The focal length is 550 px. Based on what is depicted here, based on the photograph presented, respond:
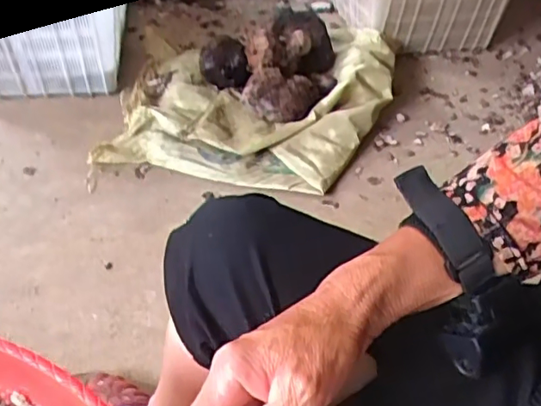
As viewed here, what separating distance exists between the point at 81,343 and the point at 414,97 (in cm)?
86.1

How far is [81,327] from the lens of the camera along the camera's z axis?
31.43 inches

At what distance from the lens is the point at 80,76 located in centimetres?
119.3

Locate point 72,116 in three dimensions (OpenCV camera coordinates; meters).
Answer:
(-0.417, -0.182, 1.170)

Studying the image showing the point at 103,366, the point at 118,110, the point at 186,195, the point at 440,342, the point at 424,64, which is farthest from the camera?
the point at 424,64

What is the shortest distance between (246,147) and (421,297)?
29.80 inches

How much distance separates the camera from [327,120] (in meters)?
1.096

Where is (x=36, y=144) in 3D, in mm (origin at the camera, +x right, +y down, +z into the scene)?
(-461, -116, 1093)

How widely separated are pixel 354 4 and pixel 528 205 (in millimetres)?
1131

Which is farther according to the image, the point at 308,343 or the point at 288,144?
the point at 288,144

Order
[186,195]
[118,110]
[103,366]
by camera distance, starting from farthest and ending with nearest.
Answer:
[118,110]
[186,195]
[103,366]

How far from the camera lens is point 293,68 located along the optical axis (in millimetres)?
1151

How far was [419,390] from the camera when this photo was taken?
13.33 inches

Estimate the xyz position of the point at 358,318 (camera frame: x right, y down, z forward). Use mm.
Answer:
(47, 62, 299)

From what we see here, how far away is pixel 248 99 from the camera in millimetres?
1131

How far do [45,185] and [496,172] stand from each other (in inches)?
33.97

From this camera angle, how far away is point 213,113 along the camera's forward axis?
113.6 centimetres

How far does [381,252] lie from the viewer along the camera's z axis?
1.037ft

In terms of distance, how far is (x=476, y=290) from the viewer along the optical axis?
321 mm

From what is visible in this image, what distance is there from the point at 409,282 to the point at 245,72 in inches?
37.20

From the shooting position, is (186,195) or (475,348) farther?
(186,195)

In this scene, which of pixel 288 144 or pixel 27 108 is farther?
pixel 27 108

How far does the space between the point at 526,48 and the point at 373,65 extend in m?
0.553
